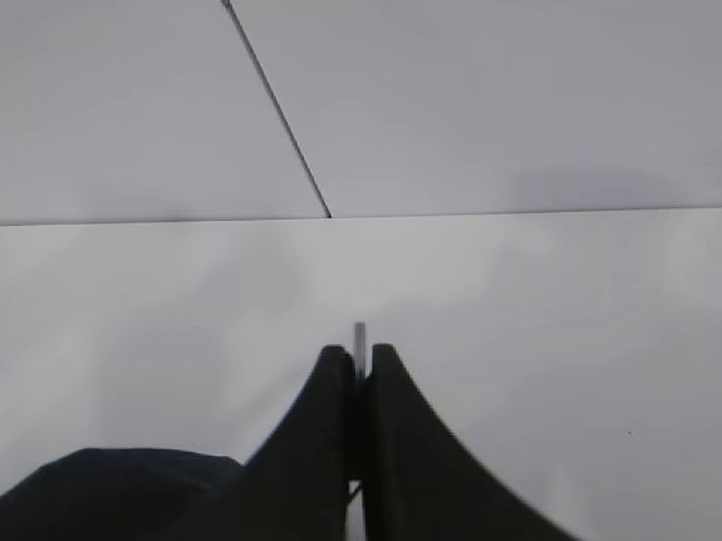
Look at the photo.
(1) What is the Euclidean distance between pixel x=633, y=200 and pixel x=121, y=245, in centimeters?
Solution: Somewhere around 38.3 centimeters.
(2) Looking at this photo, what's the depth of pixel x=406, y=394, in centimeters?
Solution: 9.8 centimeters or so.
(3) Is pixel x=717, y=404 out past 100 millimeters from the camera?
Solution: yes
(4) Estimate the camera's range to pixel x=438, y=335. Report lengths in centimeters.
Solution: Somewhere near 35.2 centimeters.
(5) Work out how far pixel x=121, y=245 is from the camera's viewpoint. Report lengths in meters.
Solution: Depth: 0.505 meters.
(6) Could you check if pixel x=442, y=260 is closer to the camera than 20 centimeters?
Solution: no
